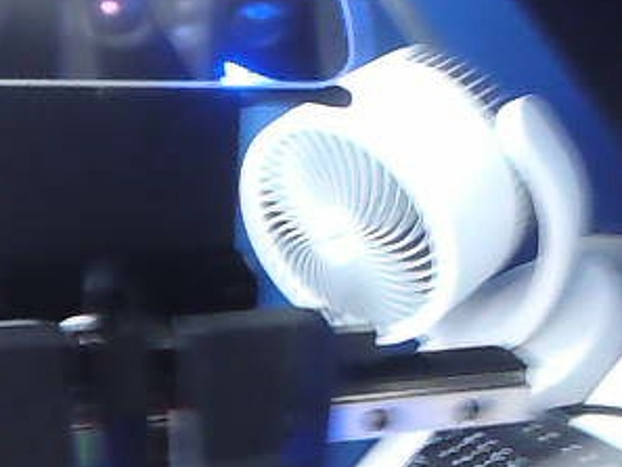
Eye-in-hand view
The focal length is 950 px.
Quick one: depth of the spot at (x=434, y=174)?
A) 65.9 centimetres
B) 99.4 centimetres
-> A)
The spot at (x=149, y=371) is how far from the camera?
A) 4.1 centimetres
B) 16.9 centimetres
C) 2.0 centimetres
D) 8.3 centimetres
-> B)
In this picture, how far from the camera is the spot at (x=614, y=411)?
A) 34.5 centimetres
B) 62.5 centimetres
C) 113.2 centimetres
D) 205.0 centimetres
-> B)
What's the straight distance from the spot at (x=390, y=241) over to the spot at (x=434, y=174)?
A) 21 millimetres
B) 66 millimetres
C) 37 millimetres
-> B)
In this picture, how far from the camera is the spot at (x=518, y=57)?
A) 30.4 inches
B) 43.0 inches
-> A)
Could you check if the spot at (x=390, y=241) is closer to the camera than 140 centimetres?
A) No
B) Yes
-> B)
